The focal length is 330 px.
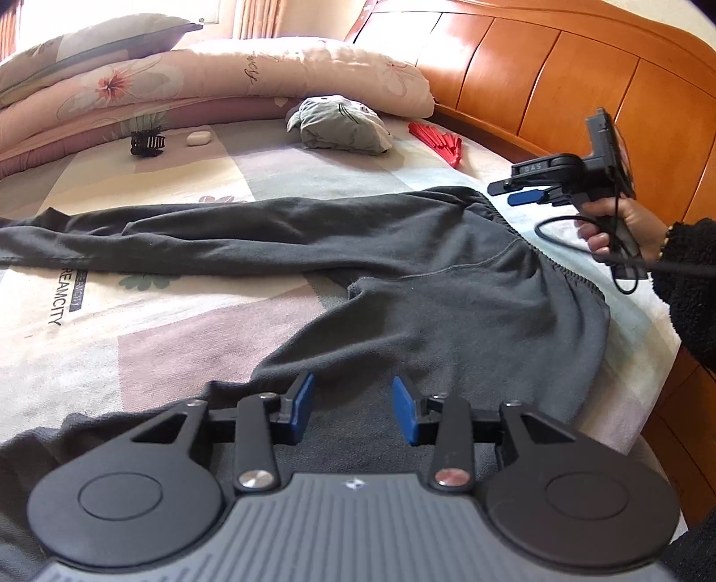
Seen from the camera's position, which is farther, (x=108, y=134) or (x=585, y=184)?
(x=108, y=134)

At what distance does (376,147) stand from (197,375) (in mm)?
524

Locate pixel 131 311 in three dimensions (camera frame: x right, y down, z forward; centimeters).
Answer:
(-18.8, 0.7, 23.6)

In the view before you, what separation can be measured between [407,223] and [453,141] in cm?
52.7

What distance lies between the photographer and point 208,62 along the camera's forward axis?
547 mm

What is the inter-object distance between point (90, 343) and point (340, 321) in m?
0.204

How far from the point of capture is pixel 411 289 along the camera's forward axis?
29.7 cm

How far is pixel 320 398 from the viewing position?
0.202 meters

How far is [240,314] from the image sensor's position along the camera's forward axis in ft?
0.837

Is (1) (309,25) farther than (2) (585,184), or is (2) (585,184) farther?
(1) (309,25)

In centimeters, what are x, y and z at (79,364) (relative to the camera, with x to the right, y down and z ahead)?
(-21.0, 4.7, 18.7)

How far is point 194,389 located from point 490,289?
0.278m

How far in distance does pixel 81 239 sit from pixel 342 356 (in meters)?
0.300

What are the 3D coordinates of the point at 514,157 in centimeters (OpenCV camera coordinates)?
(44.8, -40.5, 79.5)

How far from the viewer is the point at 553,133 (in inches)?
26.99

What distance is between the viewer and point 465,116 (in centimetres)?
89.2

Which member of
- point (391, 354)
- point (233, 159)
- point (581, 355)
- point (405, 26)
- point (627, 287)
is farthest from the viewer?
point (405, 26)

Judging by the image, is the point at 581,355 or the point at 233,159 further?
the point at 233,159

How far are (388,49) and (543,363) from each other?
1.435m

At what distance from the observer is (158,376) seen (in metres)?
0.199

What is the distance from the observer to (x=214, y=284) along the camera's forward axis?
0.276m

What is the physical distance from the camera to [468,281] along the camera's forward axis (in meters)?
0.321

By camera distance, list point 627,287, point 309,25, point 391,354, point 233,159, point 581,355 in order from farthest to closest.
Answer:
1. point 309,25
2. point 233,159
3. point 627,287
4. point 581,355
5. point 391,354
